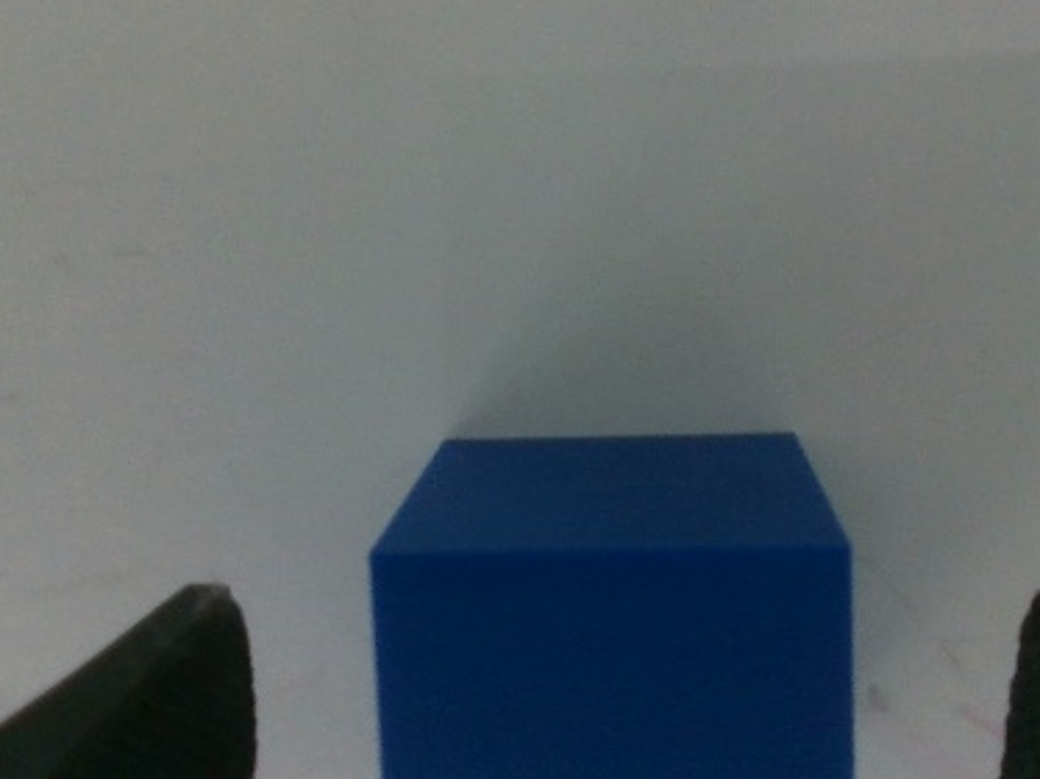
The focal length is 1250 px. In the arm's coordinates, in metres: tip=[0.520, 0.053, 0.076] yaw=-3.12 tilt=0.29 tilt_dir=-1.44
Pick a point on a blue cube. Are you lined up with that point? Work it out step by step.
Blue cube: pixel (613, 574)
Where the gripper would land: (619, 645)
Error right in the picture ≈ -0.001 m
Error up in the picture ≈ 0.008 m
Picture right, in the arm's axes = (cos(yaw), sin(yaw)) = (cos(-3.12), sin(-3.12)) = (-1.000, -0.022)
Picture up, in the arm's axes = (-sin(yaw), cos(yaw)) = (0.022, -1.000)
Move = error right · picture right + error up · picture up = -0.001 · (-1.000, -0.022) + 0.008 · (0.022, -1.000) = (0.001, -0.008) m
Goal = tip + move = (0.520, 0.053) + (0.001, -0.008) = (0.521, 0.045) m
Length of the move = √(0.001² + (-0.008)²) = 0.008 m
Lined up (within 0.02 m)? 0.008 < 0.02, so yes
